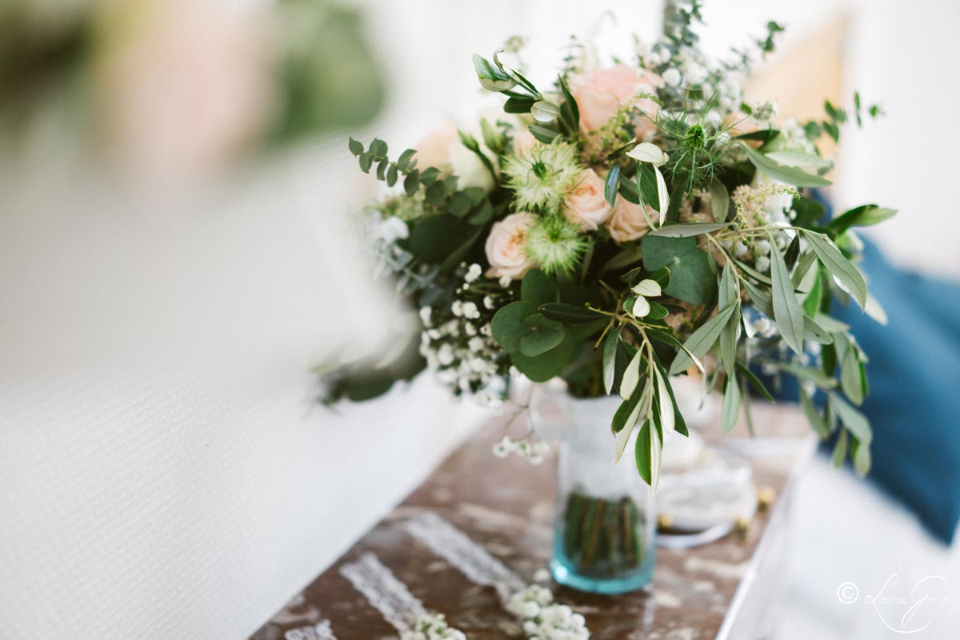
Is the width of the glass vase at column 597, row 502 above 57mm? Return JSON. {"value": true}
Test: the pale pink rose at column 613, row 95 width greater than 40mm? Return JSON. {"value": true}
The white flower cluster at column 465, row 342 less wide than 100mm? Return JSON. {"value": true}
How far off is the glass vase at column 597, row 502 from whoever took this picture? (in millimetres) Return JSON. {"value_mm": 728}
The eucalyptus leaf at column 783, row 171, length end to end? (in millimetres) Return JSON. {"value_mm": 59}
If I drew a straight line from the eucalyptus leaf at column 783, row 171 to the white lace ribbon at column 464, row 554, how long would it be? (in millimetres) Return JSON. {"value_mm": 406}
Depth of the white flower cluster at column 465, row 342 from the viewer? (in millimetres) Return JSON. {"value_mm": 682}
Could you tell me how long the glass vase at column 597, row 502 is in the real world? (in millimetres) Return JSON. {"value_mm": 151}
